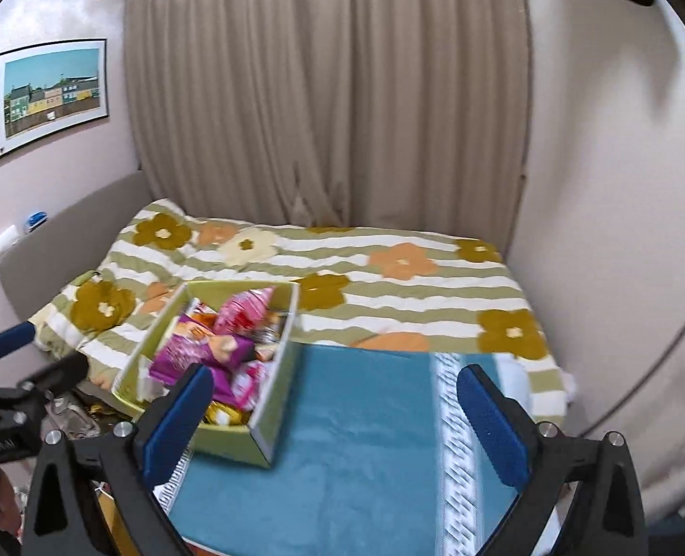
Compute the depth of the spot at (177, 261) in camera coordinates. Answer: 112.3 centimeters.
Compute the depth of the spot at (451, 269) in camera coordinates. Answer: 112.3 centimeters.
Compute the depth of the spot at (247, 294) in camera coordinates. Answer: 47.9 centimeters.
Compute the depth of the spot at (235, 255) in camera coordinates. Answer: 118.6 centimeters.
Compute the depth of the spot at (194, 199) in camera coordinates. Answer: 148.6 centimeters.
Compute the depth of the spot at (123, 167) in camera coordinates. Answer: 120.7 centimeters.
